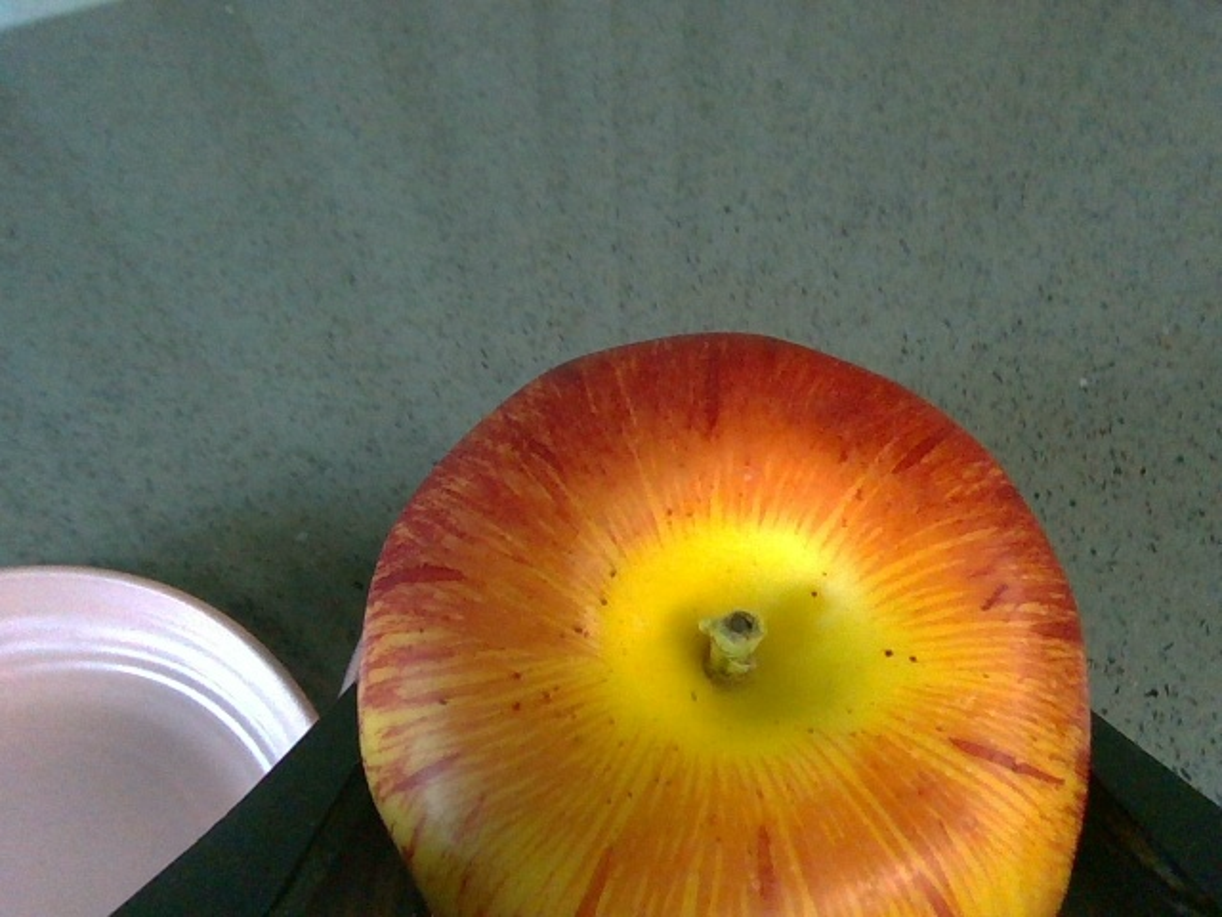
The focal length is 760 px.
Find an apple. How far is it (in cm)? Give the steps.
Position in the image: (722, 631)
Opposite edges: (365, 625), (1079, 625)
Span in the image = 1079 − 365 = 714 px
Actual span ≈ 6.3 cm
Depth = focal length × actual span ÷ span in the image = 760 × 6.3 ÷ 714 = 6.7 cm
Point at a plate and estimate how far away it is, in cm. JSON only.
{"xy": [146, 711], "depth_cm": 19.9}
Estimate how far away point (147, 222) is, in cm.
30.9
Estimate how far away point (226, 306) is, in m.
0.284
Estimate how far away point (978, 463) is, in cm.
7.0
